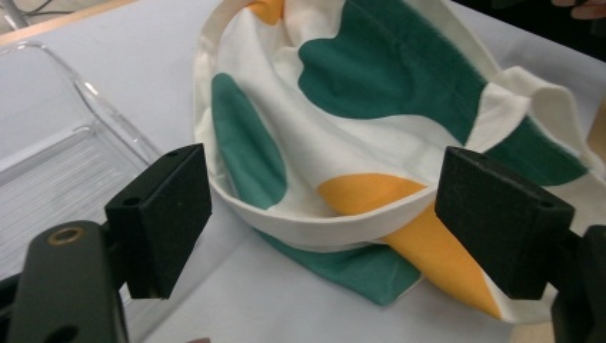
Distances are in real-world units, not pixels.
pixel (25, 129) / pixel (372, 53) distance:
0.292 meters
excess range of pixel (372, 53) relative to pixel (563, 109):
0.083 meters
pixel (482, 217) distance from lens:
0.086 meters
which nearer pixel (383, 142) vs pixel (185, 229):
pixel (185, 229)
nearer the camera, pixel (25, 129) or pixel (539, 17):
pixel (25, 129)
